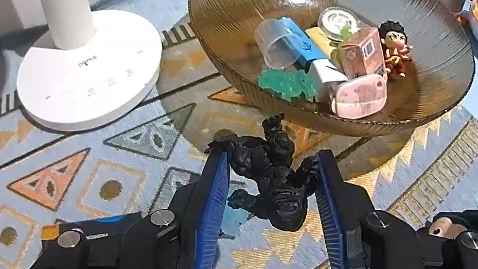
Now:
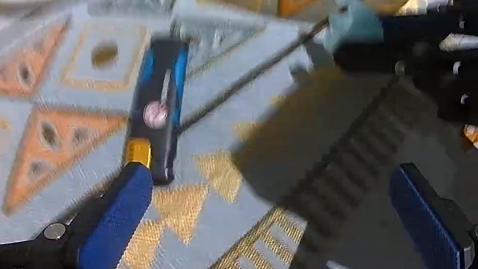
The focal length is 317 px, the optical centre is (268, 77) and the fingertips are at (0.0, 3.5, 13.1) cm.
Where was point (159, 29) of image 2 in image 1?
[155, 176]
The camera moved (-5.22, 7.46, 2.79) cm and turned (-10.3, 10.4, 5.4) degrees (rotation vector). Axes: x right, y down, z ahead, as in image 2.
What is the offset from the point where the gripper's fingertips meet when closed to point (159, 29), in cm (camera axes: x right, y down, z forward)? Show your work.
In image 1: (155, 176)
Lens distortion: too large to triangulate
Depth by eye ≈ 18.3 cm
Right of the camera ≈ -6.7 cm
Down from the camera ≈ -2.9 cm
Offset = (right, down, depth) - fingertips = (-6.7, -2.9, 18.3) - (0.0, 3.5, 13.1) = (-6.7, -6.4, 5.2) cm
Between the fingers? no
